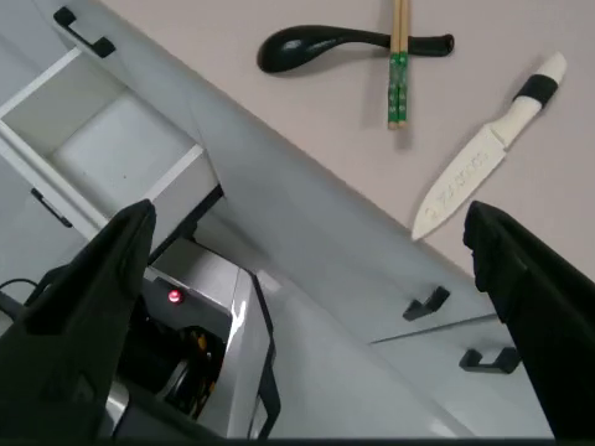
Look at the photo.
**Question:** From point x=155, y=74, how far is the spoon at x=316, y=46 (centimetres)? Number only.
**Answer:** 21

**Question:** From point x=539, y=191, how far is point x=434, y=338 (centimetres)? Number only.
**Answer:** 24

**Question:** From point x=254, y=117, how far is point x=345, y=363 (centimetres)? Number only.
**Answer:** 80

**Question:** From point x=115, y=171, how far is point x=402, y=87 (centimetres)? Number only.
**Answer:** 62

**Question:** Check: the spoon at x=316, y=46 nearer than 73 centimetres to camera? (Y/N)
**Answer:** Y

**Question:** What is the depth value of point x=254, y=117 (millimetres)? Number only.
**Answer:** 328

